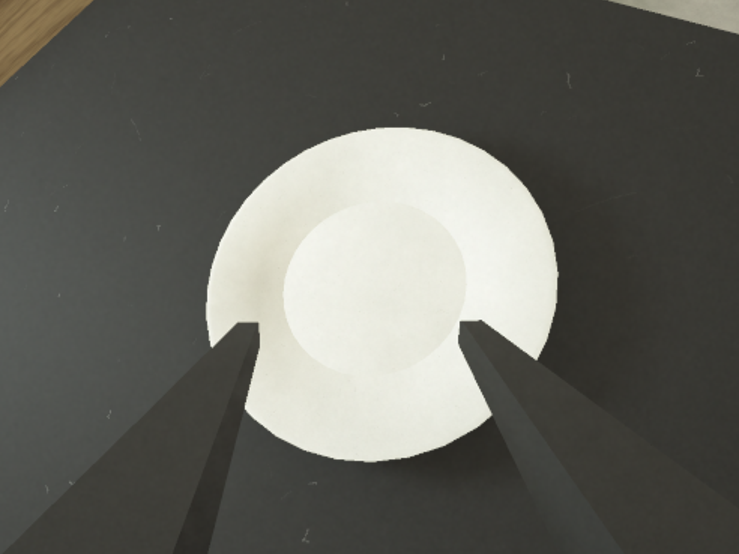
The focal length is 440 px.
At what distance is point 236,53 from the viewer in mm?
344

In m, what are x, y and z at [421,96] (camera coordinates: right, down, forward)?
(0.031, -0.116, 0.282)

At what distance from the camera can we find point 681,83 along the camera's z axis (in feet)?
0.81

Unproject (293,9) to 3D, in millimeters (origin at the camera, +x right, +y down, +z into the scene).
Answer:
(-63, -218, 347)

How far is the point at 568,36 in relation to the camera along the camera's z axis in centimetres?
27.4

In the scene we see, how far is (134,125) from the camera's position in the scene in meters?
0.34

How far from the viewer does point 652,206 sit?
0.23m

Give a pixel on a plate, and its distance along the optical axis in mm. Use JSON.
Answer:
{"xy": [380, 289], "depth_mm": 235}

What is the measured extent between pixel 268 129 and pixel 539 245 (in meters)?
0.20

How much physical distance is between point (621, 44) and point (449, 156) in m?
0.12

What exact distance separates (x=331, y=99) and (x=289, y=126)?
34mm

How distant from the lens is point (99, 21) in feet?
1.36

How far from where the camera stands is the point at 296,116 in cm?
30.2

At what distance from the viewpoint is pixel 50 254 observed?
0.31 metres
